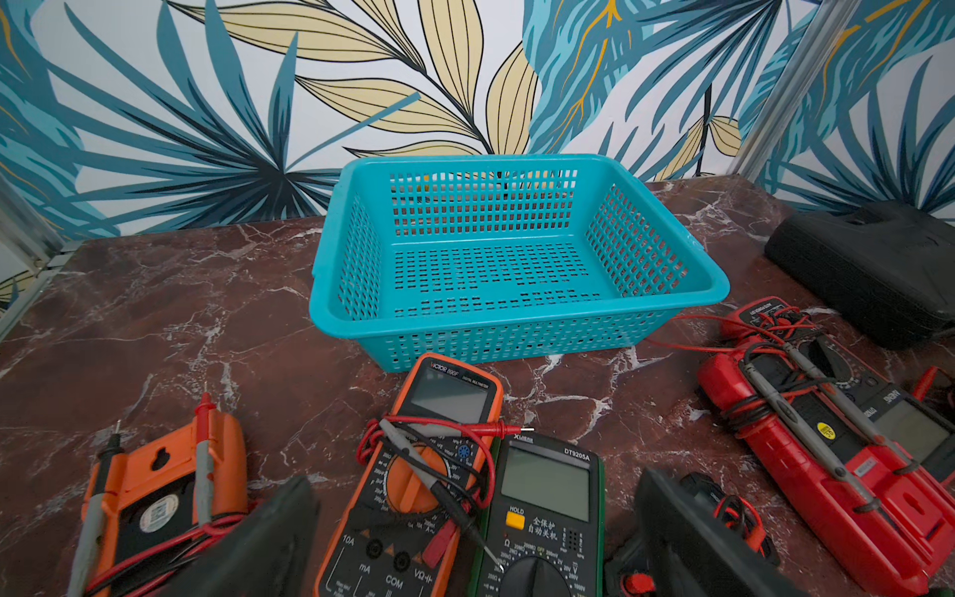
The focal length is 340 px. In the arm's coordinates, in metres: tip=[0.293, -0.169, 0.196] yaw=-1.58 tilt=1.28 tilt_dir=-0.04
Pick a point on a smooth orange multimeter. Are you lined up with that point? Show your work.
Smooth orange multimeter: pixel (393, 519)
Going straight down, the gripper lands at: (449, 594)
Gap right in the image ≈ -0.039 m
Gap up in the image ≈ 0.030 m
Image right, in the arm's axes = (cos(yaw), sin(yaw)) = (cos(-1.58), sin(-1.58)) = (-0.009, -1.000)
Image up, in the arm's axes = (-sin(yaw), cos(yaw)) = (1.000, -0.009)
Move = gap right · image right + gap up · image up = -0.039 · (-0.009, -1.000) + 0.030 · (1.000, -0.009) = (0.030, 0.039) m
Goal = tip + move = (0.293, -0.169) + (0.030, 0.039) = (0.323, -0.130) m
Length of the move = √(0.030² + 0.039²) = 0.049 m
Lined up (within 0.02 m)? 0.049 ≥ 0.02, so no
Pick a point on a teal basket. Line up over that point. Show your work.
Teal basket: pixel (489, 257)
Going straight down, the gripper lands at: (449, 594)
Gap right in the image ≈ 0.036 m
Gap up in the image ≈ 0.332 m
Image right, in the arm's axes = (cos(yaw), sin(yaw)) = (cos(-1.58), sin(-1.58)) = (-0.009, -1.000)
Image up, in the arm's axes = (-sin(yaw), cos(yaw)) = (1.000, -0.009)
Move = gap right · image right + gap up · image up = 0.036 · (-0.009, -1.000) + 0.332 · (1.000, -0.009) = (0.332, -0.039) m
Goal = tip + move = (0.293, -0.169) + (0.332, -0.039) = (0.625, -0.208) m
Length of the move = √(0.332² + (-0.039)²) = 0.334 m
Already lined up (within 0.02 m)? 0.334 ≥ 0.02, so no
